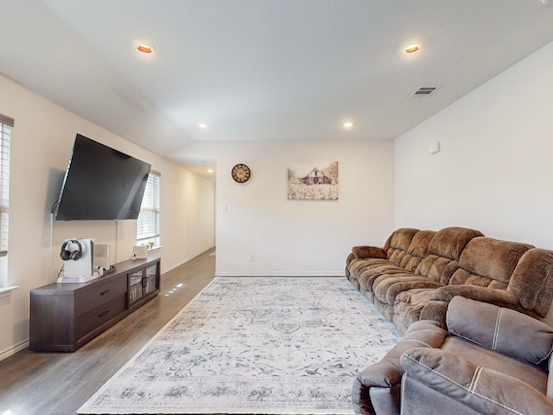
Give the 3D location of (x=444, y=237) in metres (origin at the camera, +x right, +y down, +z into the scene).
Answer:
(1.85, 0.33, 2.94)

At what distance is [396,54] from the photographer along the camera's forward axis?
7.46ft

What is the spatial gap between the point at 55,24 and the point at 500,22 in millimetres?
3140

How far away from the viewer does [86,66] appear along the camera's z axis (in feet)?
7.62

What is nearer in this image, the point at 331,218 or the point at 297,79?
the point at 297,79

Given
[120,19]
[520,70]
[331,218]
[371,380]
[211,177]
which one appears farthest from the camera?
[211,177]

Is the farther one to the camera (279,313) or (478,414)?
(279,313)

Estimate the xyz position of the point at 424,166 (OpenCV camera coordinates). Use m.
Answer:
(2.19, -0.61, 3.96)

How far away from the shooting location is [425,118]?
12.5 ft

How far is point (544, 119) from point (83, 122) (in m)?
4.47

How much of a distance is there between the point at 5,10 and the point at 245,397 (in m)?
2.89

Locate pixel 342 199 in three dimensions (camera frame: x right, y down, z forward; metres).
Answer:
(1.21, -0.14, 4.89)

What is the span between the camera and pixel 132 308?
10.1 ft

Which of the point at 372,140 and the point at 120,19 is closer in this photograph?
the point at 120,19

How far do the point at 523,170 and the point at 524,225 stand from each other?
0.49 m

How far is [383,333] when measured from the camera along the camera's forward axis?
2.57 m

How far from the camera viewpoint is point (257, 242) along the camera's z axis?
16.0ft

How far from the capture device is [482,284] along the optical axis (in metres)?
2.22

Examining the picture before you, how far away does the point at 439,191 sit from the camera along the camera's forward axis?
359 cm

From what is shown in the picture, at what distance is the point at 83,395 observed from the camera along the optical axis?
66.4 inches

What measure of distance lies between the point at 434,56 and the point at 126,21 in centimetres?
246

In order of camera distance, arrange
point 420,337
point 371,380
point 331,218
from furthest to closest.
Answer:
point 331,218 > point 420,337 > point 371,380

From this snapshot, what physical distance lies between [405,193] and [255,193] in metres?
2.62
